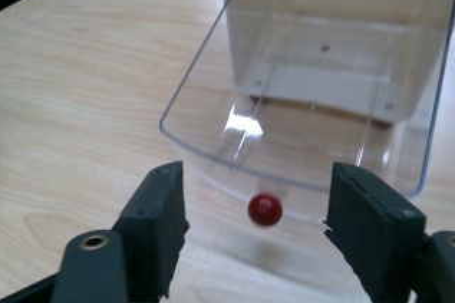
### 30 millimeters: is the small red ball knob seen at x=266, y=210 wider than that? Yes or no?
no

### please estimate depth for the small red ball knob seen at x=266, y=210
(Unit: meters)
0.144 meters

